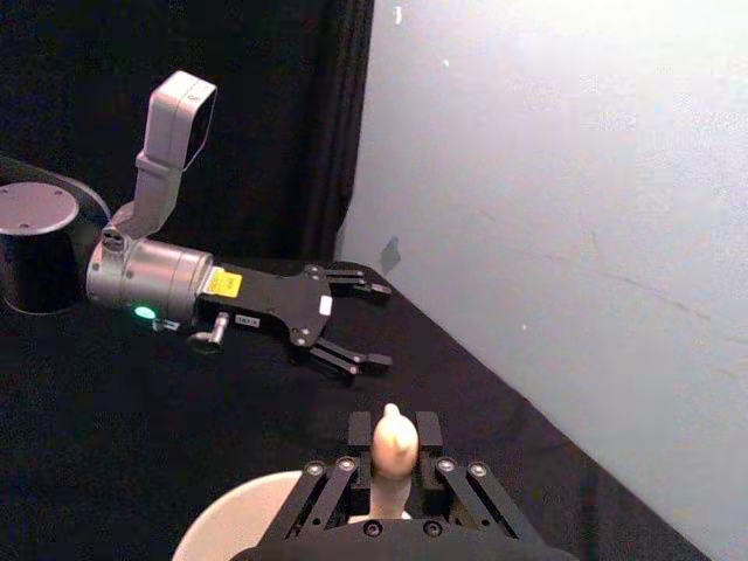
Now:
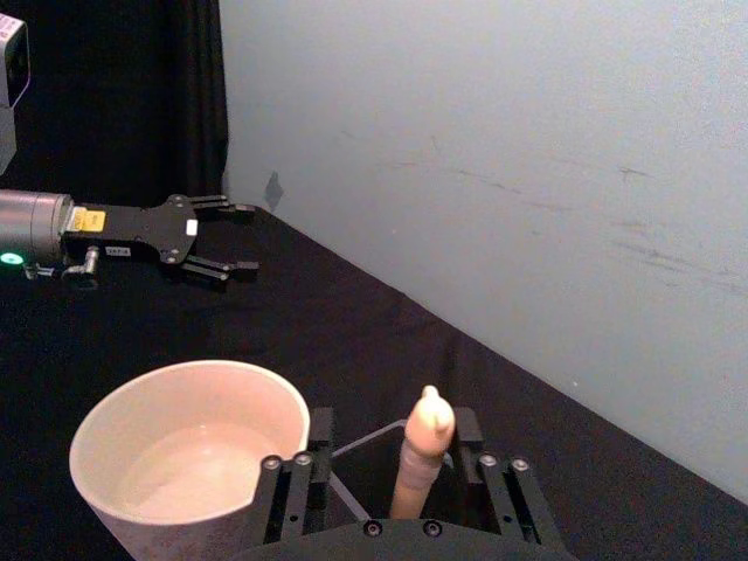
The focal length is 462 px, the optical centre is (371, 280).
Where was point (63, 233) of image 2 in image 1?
[199, 294]
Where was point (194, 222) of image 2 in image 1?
[328, 300]
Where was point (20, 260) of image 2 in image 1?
[152, 315]
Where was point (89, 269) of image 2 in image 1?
[216, 338]
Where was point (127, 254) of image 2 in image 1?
[256, 325]
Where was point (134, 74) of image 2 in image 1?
[277, 126]
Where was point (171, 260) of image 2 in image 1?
[300, 341]
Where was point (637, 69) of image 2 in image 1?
out of view
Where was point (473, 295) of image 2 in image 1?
[620, 423]
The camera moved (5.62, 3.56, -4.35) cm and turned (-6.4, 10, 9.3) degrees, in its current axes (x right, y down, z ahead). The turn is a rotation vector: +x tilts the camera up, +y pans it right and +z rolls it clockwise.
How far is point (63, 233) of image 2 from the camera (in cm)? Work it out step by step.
Match in image 1: (199, 294)
Lens distortion: small
Corrected for the turn = (199, 294) rotated by (6.4, -10, -9.3) degrees = (101, 278)
Disparity in y = 278 − 233 = 45 px
Pixels from centre = 278 − 280 = -2 px
Depth = (focal length × move down − pixels from centre × move ahead) ÷ disparity = (462 × 3.56 − (-2) × (-4.35)) ÷ 45 = (1644.72 − 8.7) ÷ 45 = 1636.02 ÷ 45 = 36.4 cm
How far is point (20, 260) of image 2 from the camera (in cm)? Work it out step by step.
Match in image 1: (152, 315)
Lens distortion: small
Corrected for the turn = (152, 315) rotated by (6.4, -10, -9.3) degrees = (51, 310)
Disparity in y = 310 − 260 = 50 px
Pixels from centre = 310 − 280 = 30 px
Depth = (focal length × move down − pixels from centre × move ahead) ÷ disparity = (462 × 3.56 − 30 × (-4.35)) ÷ 50 = (1644.72 − (-130.5)) ÷ 50 = 1775.22 ÷ 50 = 35.5 cm
